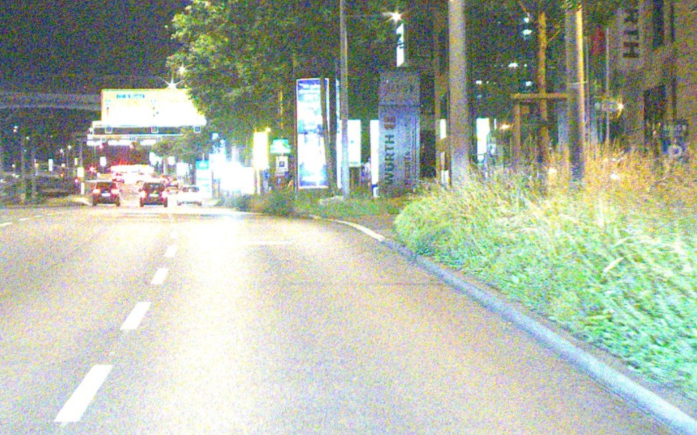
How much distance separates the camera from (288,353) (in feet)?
53.8

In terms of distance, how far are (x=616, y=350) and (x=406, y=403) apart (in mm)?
2408

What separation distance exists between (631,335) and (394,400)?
7.91 feet

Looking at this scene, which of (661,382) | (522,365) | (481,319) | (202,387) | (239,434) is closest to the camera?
(239,434)

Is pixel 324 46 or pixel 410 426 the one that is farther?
pixel 324 46

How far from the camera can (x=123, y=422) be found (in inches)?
483

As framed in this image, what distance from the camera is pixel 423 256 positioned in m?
30.4

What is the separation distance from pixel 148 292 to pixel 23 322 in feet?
14.5

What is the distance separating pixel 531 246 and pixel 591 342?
19.2 feet

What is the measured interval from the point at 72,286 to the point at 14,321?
16.5ft

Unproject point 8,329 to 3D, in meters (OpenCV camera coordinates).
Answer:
(-2.76, 0.91, 18.31)

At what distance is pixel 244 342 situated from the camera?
56.9 ft

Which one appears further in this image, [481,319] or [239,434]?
[481,319]

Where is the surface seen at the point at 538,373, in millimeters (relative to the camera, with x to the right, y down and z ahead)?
(1274, 1035, 15172)

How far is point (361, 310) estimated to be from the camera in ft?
68.7

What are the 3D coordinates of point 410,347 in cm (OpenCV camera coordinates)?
(47, 97, 1703)

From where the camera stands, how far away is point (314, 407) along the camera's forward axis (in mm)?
13005

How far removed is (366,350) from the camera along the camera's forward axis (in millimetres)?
16741

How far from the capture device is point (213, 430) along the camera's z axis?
40.0 ft

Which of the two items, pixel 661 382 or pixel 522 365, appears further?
pixel 522 365

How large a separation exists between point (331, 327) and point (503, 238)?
537 centimetres

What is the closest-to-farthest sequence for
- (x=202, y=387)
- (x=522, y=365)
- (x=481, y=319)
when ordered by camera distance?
(x=202, y=387)
(x=522, y=365)
(x=481, y=319)

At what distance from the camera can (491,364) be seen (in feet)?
51.4
